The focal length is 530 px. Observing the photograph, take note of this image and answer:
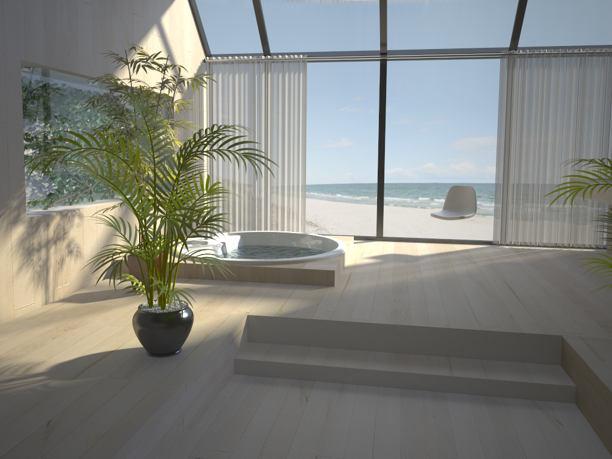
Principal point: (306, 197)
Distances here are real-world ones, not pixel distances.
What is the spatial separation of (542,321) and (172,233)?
2.26m

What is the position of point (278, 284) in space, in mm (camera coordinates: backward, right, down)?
(-4045, -212, 665)

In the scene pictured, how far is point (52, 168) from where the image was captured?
11.8 feet

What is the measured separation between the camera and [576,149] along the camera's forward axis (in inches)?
220

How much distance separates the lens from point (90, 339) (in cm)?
284

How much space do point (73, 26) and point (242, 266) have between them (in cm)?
212

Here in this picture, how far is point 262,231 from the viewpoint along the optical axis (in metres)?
5.68

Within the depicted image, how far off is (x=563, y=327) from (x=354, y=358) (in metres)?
1.25

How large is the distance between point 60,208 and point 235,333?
5.34 ft

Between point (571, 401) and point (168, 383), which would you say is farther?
point (571, 401)

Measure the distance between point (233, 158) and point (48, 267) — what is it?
3.00 meters

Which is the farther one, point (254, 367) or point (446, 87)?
point (446, 87)

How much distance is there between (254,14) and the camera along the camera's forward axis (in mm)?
15409

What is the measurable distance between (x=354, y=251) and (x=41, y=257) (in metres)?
2.99

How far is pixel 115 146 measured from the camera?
96.5 inches

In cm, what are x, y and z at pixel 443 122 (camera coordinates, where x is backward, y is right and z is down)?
(-1573, 408, -225)

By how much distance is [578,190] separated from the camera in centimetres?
245

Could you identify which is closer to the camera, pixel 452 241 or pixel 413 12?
pixel 452 241

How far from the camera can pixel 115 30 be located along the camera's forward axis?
4265mm

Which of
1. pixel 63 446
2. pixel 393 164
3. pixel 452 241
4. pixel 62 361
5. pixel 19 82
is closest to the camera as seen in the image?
pixel 63 446

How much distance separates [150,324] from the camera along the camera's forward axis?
2529 millimetres

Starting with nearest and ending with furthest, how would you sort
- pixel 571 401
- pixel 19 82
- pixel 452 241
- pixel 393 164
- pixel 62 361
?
pixel 62 361 < pixel 571 401 < pixel 19 82 < pixel 452 241 < pixel 393 164

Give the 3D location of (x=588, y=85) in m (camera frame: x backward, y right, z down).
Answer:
(-5.50, 2.94, -1.17)
